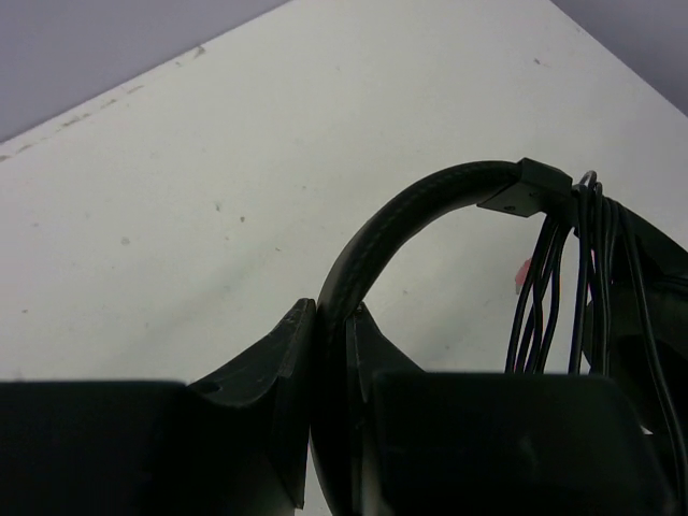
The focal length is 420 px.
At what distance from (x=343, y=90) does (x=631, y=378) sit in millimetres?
406

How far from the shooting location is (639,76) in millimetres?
548

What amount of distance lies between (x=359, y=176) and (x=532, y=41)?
0.32 meters

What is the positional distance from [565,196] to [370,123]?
332 mm

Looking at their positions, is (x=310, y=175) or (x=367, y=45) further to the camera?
(x=367, y=45)

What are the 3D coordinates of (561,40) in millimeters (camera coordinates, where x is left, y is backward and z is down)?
(-286, -553, -297)

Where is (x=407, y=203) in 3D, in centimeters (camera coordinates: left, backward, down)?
(-2.0, -13.7, -2.0)

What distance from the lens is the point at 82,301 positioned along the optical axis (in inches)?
14.24

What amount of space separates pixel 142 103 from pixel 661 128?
2.021ft

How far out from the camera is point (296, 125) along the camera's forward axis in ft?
1.48

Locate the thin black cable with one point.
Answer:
[556, 291]

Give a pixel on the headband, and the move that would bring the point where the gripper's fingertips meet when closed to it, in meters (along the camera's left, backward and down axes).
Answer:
[419, 210], offset (-0.030, 0.011, -0.034)

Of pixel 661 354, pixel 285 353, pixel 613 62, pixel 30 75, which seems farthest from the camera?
pixel 613 62

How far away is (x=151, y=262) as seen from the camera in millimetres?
381

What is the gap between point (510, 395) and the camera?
3.3 centimetres

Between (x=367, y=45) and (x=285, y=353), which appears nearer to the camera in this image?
(x=285, y=353)

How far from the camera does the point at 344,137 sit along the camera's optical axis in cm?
45.6

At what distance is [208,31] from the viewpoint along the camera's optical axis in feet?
1.54

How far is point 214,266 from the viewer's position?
0.39 metres
